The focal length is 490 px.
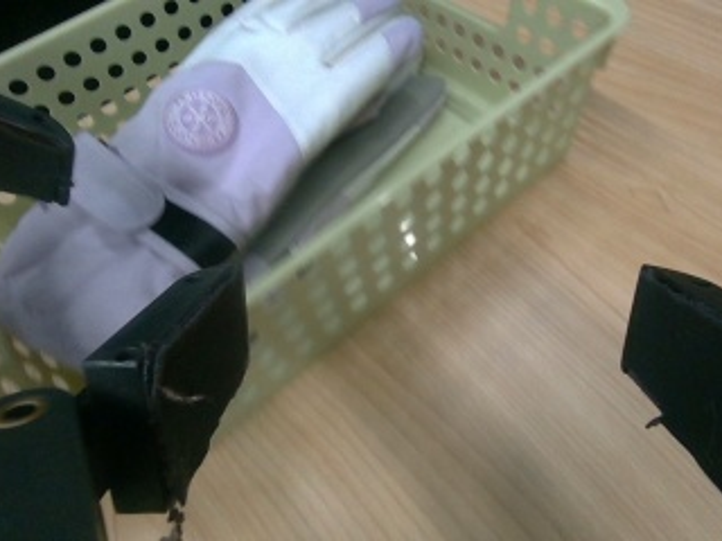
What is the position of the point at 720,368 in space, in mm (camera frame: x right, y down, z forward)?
(52, 14, 68)

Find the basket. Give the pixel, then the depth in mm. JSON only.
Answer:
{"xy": [474, 145], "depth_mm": 184}

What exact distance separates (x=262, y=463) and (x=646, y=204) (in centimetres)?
22.2

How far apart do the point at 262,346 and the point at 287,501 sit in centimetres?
6.7

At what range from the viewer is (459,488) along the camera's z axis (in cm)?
19.0

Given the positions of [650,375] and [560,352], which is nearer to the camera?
[650,375]

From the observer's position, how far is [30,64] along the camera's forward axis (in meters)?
0.255

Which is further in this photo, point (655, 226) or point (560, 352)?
point (655, 226)

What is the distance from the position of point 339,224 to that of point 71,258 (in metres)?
0.112

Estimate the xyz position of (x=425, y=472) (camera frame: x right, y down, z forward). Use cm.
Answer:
(2.6, 8.1, 19.5)

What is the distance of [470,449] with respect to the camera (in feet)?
0.645

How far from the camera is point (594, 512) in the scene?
17.8 cm

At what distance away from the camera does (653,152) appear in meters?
0.259

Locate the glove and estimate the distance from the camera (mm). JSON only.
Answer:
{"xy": [235, 125], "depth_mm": 217}

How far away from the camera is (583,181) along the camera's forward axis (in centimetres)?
25.6

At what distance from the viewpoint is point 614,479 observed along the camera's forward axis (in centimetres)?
18.3

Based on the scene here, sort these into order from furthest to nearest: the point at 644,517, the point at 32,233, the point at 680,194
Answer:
the point at 680,194, the point at 32,233, the point at 644,517

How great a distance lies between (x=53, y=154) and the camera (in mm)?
126

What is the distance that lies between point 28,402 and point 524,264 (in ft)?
0.696
